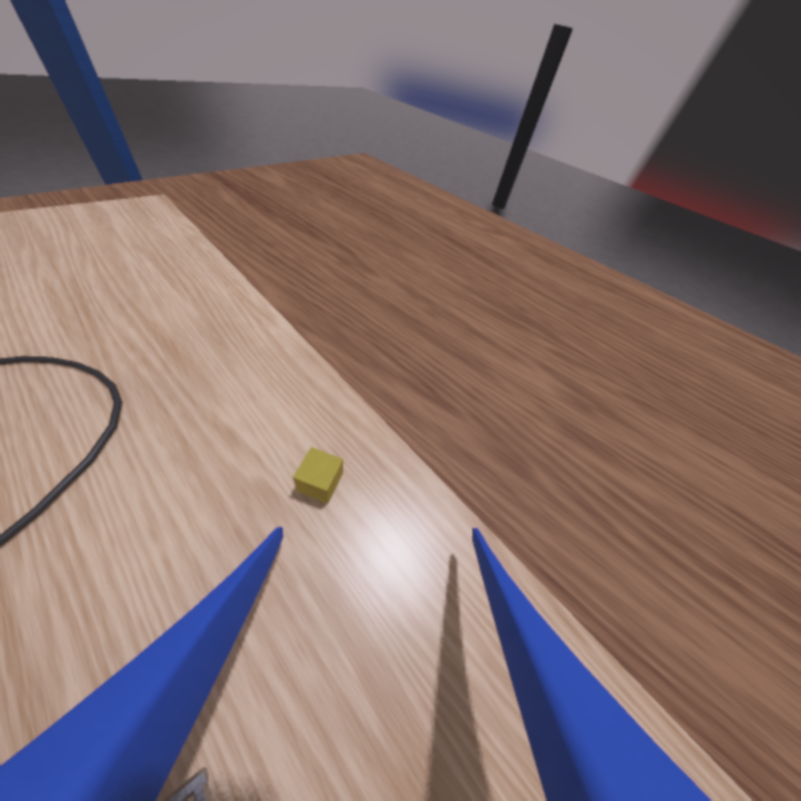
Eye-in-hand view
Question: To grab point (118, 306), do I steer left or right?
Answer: left

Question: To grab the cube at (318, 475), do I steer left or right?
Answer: left

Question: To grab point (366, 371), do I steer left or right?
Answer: left

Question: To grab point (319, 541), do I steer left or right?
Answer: left

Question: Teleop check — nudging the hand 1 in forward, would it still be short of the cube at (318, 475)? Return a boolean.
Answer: false

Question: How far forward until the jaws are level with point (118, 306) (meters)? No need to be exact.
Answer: 0.10 m ahead.

